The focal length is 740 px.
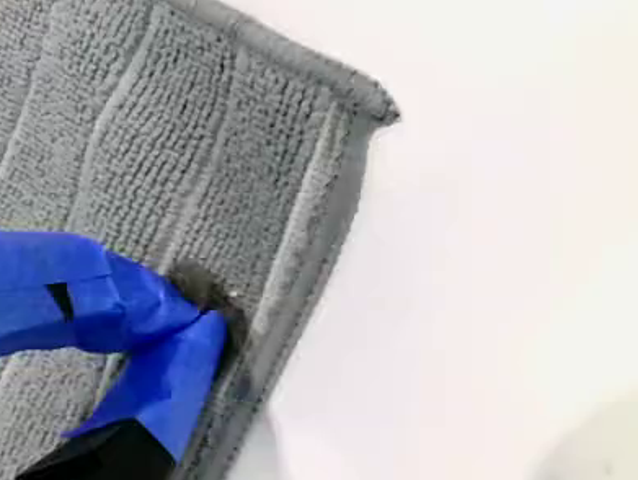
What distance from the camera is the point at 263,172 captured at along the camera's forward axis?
12.7 centimetres

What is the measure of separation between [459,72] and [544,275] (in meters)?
0.033

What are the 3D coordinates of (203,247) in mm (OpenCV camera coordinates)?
(-21, 1, 131)

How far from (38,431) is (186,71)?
0.077 metres

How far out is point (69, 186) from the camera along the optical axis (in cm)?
14.3

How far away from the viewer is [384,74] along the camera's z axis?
0.395ft

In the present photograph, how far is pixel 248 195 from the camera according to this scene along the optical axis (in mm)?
128

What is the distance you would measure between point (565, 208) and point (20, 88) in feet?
0.357

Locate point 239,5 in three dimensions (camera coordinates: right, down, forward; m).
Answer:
(-0.014, -0.042, 0.131)

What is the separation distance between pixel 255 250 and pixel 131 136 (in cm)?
3.4

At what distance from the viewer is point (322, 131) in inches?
4.84

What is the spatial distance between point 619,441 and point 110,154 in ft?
0.324

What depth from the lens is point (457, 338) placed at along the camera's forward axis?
11.5 centimetres

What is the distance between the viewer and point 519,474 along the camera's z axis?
11.1cm

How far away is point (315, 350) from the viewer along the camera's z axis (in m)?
0.124

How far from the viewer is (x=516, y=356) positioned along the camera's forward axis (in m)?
0.112

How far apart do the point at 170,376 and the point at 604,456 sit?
63mm

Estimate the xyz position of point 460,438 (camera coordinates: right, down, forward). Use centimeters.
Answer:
(2.2, 3.0, 11.5)

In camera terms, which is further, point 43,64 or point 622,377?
point 43,64
